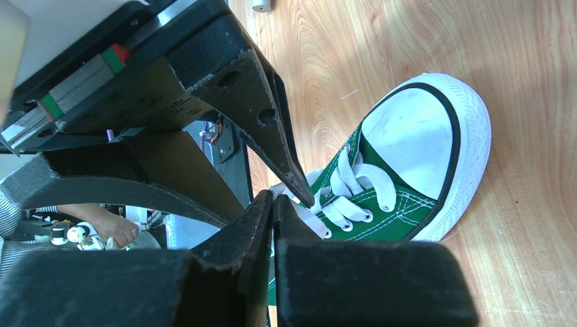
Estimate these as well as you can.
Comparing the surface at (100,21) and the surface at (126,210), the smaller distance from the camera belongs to the surface at (100,21).
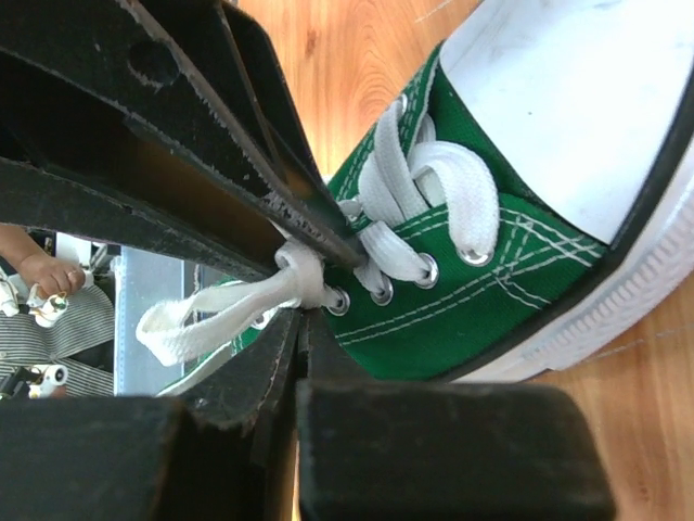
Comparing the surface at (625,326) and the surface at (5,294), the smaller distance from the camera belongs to the surface at (625,326).
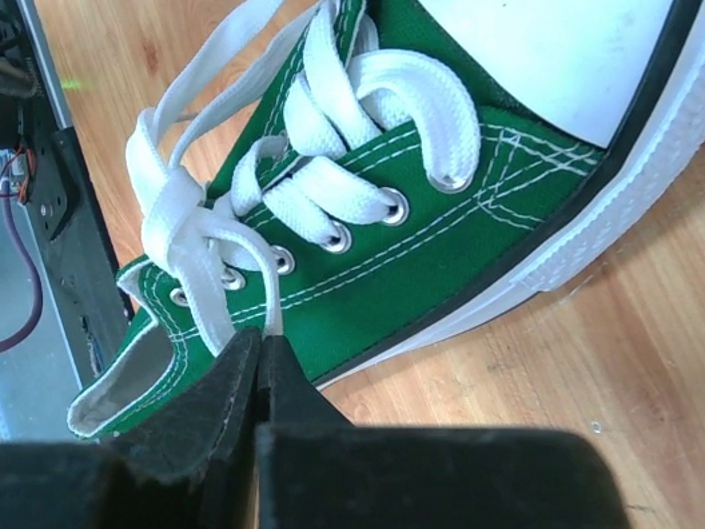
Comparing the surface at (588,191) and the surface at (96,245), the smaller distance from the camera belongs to the surface at (588,191).
